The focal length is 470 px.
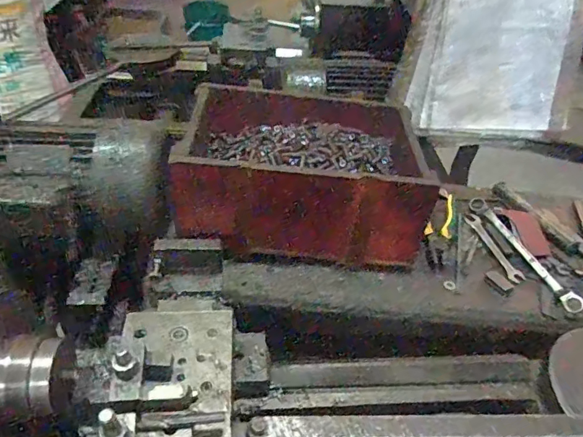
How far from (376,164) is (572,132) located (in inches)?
15.89

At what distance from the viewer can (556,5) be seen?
76.3cm

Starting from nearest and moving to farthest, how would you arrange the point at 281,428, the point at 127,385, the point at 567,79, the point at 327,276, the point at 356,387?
1. the point at 127,385
2. the point at 281,428
3. the point at 356,387
4. the point at 327,276
5. the point at 567,79

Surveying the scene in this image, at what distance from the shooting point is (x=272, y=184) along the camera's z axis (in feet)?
2.241

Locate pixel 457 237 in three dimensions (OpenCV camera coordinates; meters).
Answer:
(0.265, 0.031, 0.747)

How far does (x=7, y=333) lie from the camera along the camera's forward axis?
0.395 m

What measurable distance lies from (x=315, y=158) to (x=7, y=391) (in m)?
0.478

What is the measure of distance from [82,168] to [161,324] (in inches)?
10.80

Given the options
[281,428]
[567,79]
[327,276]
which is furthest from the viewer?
[567,79]

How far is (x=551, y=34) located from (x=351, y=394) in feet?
2.218

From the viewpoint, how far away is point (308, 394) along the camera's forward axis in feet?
1.742

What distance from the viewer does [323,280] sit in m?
0.671

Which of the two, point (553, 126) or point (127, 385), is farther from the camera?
point (553, 126)

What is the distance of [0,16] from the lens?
1.833 meters

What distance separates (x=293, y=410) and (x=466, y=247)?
39.3cm

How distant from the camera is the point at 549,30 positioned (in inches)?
30.76

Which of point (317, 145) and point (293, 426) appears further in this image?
point (317, 145)

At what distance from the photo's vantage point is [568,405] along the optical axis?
0.517 meters

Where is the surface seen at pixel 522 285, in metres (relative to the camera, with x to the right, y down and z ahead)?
(0.338, 0.098, 0.684)

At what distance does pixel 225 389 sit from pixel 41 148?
0.460 meters

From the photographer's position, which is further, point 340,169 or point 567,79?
point 567,79

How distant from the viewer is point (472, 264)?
72.0 centimetres

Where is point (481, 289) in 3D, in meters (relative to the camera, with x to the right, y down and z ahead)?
(0.279, 0.105, 0.684)
